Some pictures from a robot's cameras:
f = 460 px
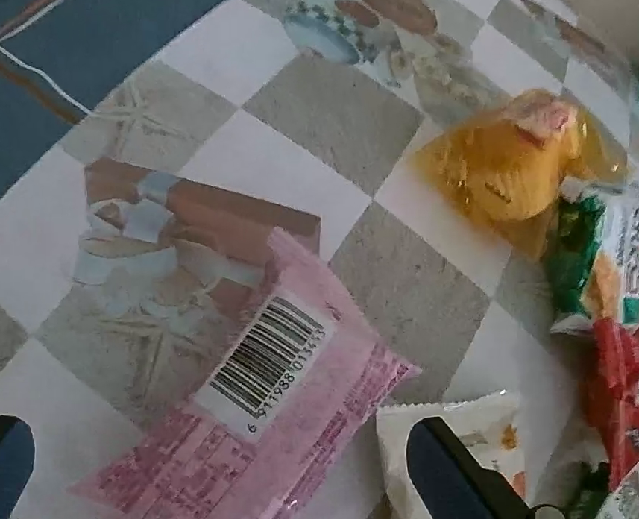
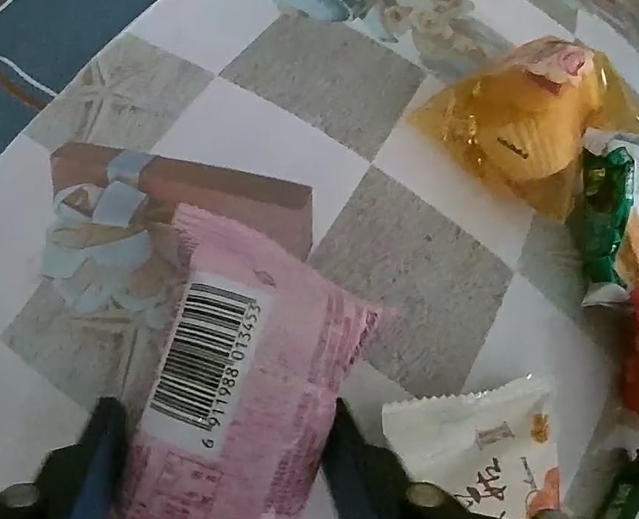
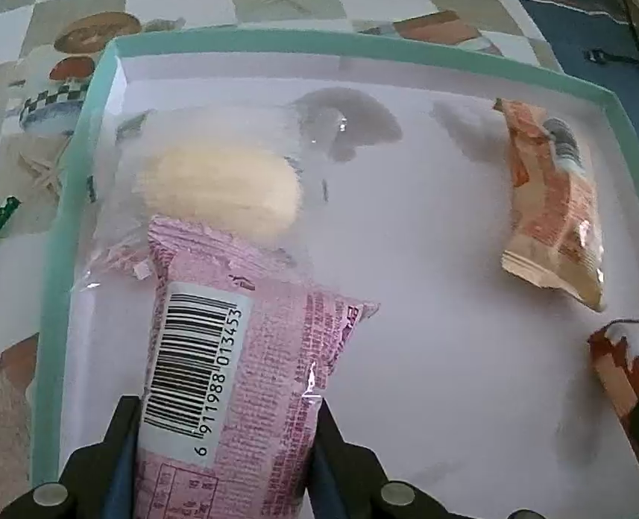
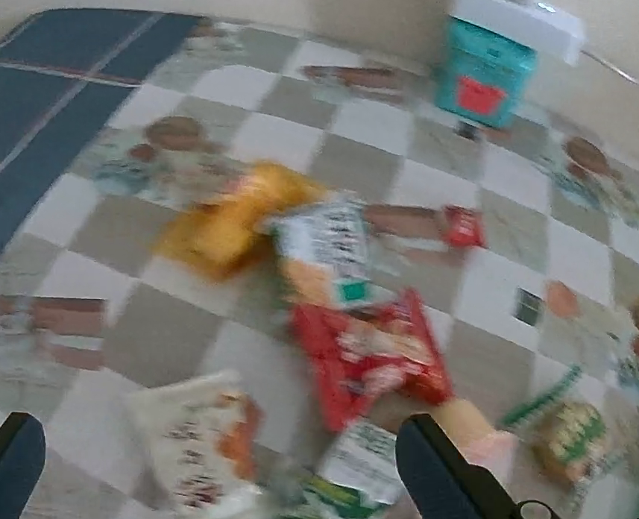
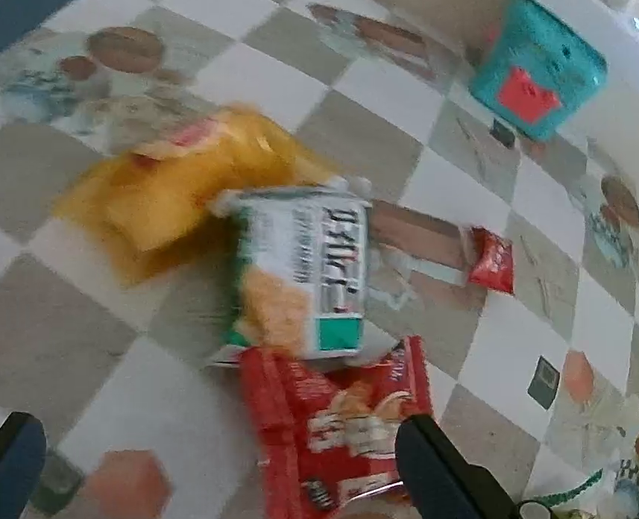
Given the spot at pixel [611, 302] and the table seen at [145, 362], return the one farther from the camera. I'd go with the spot at pixel [611, 302].
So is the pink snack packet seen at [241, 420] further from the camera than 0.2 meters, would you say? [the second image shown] No.
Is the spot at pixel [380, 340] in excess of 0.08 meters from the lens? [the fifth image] Yes.
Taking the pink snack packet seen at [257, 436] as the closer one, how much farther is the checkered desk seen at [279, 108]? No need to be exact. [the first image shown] 0.08 meters.
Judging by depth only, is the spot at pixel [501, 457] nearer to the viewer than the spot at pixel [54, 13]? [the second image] Yes.
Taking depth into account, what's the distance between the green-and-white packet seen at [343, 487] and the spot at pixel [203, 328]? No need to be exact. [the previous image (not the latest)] approx 0.13 meters
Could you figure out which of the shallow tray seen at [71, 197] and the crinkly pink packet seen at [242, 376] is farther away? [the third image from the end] the shallow tray
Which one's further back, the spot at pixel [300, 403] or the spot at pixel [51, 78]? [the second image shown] The farther one is the spot at pixel [51, 78].
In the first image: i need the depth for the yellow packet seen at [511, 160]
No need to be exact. It's about 0.17 meters away.
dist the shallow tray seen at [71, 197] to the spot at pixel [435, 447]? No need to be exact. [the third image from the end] The distance is about 0.17 meters.
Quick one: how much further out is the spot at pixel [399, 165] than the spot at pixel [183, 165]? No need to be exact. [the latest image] The gap is 0.09 meters.
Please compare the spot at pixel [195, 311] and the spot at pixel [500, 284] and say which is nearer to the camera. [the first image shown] The spot at pixel [195, 311] is the nearer one.
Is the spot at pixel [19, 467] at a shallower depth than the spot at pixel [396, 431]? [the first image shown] Yes.
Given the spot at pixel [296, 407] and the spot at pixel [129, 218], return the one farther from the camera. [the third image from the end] The spot at pixel [129, 218] sits farther back.
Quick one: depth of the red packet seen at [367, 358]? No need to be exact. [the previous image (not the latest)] Its depth is about 0.23 meters.
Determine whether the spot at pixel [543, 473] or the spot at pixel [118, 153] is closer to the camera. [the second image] The spot at pixel [543, 473] is closer.
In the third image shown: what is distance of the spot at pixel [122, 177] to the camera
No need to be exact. It's about 0.15 meters away.
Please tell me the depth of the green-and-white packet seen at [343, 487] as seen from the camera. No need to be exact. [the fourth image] 0.21 meters or so.
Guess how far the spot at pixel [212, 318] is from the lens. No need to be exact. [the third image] Maybe 0.10 meters.
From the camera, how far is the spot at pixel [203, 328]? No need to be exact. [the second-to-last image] Looks like 0.27 meters.
